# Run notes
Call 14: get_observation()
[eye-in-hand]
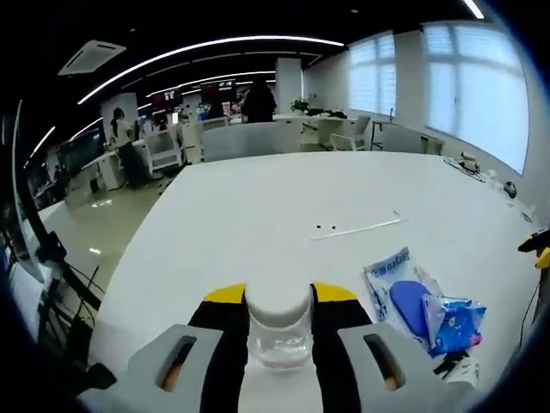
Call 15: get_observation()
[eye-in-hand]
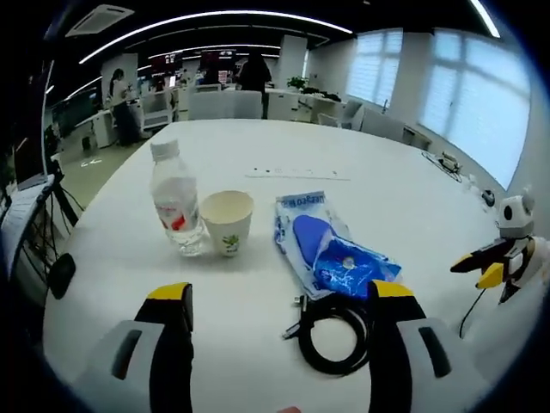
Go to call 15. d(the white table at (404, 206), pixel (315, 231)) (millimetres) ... 317
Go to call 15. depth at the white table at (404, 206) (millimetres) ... 428
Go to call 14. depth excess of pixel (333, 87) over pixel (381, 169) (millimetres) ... 3387
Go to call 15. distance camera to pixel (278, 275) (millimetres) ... 248
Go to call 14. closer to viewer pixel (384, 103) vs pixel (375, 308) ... pixel (375, 308)
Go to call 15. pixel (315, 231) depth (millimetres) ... 308
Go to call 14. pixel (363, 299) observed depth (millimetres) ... 230
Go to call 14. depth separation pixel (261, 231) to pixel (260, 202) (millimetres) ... 104
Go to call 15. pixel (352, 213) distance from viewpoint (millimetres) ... 379
